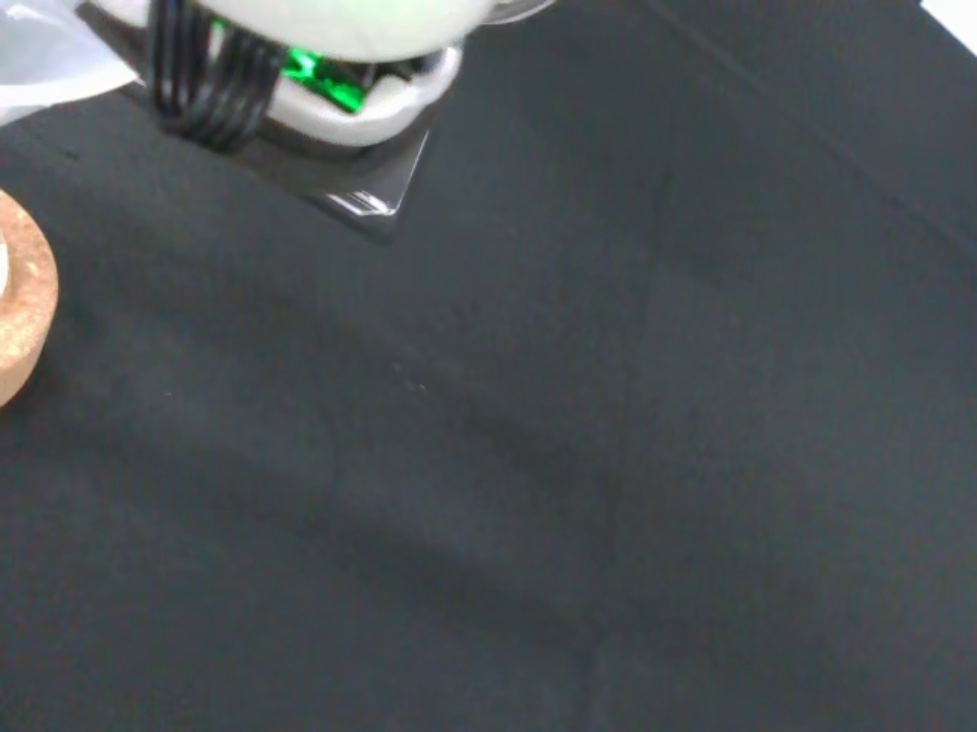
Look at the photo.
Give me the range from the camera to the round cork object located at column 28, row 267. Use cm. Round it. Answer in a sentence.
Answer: Along the camera's viewing axis, the round cork object located at column 28, row 267 is 28 cm out.
